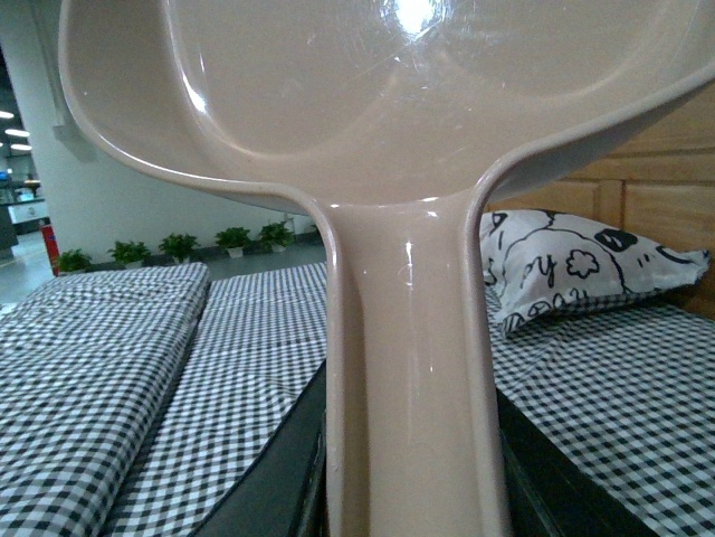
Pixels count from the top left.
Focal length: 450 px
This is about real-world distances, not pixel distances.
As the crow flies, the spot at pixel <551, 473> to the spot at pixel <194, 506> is 60.0 cm.
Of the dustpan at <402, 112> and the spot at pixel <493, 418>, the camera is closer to the spot at pixel <493, 418>.
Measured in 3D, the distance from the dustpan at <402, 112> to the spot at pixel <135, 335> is 92.2 cm.
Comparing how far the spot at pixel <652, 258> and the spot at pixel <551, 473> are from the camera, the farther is the spot at pixel <652, 258>.
